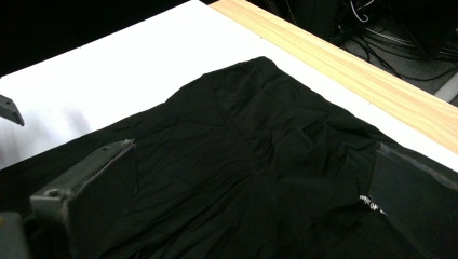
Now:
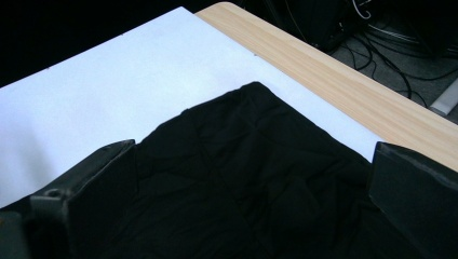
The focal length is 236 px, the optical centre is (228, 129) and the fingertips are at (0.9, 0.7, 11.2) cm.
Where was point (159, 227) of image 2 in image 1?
[183, 160]
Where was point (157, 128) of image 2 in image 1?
[179, 89]
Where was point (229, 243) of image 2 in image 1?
[241, 169]
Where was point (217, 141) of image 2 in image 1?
[230, 99]
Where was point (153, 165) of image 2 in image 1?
[177, 117]
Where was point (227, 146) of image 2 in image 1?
[238, 102]
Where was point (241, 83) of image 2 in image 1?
[250, 57]
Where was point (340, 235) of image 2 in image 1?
[329, 166]
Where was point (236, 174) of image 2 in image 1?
[246, 122]
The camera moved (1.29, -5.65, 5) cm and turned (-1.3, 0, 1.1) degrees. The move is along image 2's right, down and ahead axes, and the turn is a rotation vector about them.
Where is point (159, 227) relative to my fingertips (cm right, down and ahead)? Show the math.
Same point in image 1: (183, 160)
Lens distortion: small
Corrected for the turn = (183, 160) rotated by (1.3, 0, -1.1) degrees = (184, 155)
Disparity in y = 155 - 227 = -72 px
Pixels from centre = 155 - 129 = 26 px
Depth = (focal length · move down - pixels from centre · move ahead) / disparity = (236 · (-5.65) - 26 · 5) / (-72) = (-1333.4 - 130) / (-72) = -1463.4 / (-72) = 20.3 cm
Right of the camera = (x - centre x) · depth / focal length = (159 - 228) · 20.3 / 236 = -5.9 cm
Down from the camera = (y - centre y) · depth / focal length = (227 - 129) · 20.3 / 236 = 8.4 cm
From the fingertips = (right, down, depth) - fingertips = (-5.9, 8.4, 20.3) - (0.9, 0.7, 11.2) = (-6.8, 7.7, 9.1) cm
Between the fingers? no
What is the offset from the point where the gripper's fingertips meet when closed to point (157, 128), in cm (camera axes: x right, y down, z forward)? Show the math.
Same point in image 1: (179, 89)
Lens distortion: small
Corrected for the turn = (179, 89) rotated by (1.3, 0, -1.1) degrees = (178, 84)
Disparity in y = 84 - 128 = -44 px
Pixels from centre = 84 - 129 = -45 px
Depth = (focal length · move down - pixels from centre · move ahead) / disparity = (236 · (-5.65) - (-45) · 5) / (-44) = (-1333.4 - (-225)) / (-44) = -1108.4 / (-44) = 25.2 cm
Right of the camera = (x - centre x) · depth / focal length = (157 - 228) · 25.2 / 236 = -7.6 cm
Down from the camera = (y - centre y) · depth / focal length = (128 - 129) · 25.2 / 236 = -0.1 cm
From the fingertips = (right, down, depth) - fingertips = (-7.6, -0.1, 25.2) - (0.9, 0.7, 11.2) = (-8.5, -0.8, 14.0) cm
Between the fingers? no
